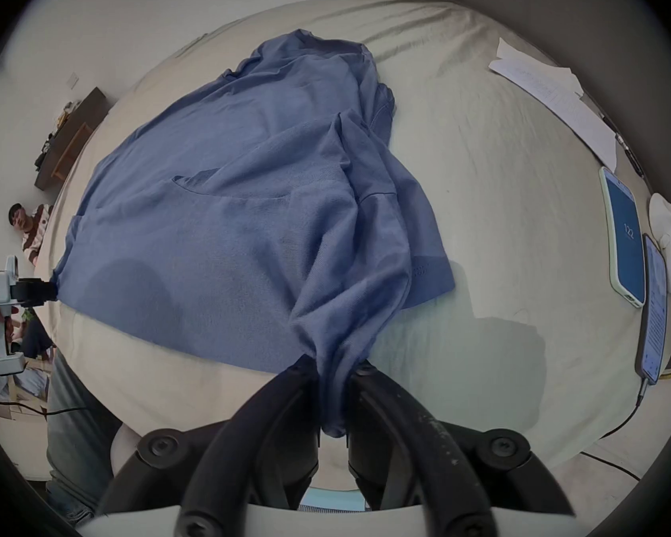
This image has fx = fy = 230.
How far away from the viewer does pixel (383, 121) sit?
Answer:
That's 17.0 cm.
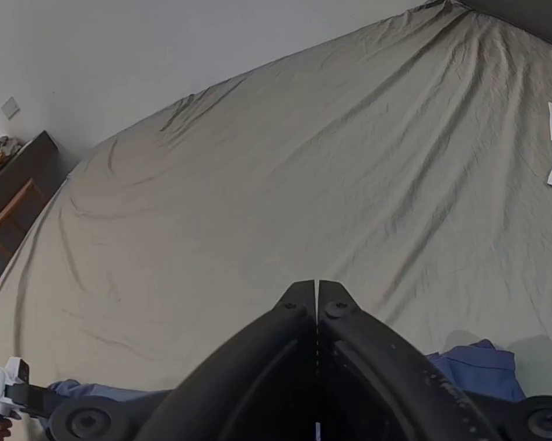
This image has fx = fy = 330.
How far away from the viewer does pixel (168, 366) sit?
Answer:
That's 46.4 cm.
